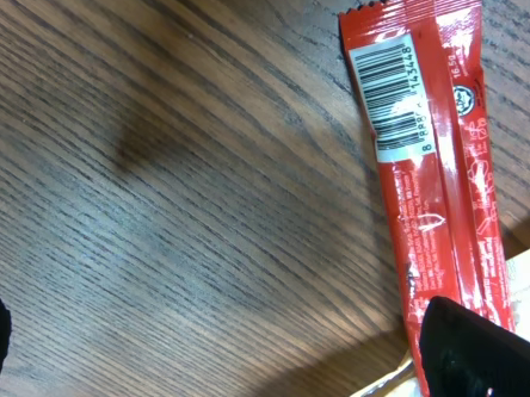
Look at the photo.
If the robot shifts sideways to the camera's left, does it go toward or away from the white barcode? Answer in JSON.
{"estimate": "away from"}

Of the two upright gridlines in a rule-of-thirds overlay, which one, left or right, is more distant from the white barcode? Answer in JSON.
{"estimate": "left"}

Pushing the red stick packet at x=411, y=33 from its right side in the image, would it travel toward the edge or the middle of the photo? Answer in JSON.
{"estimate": "the middle"}

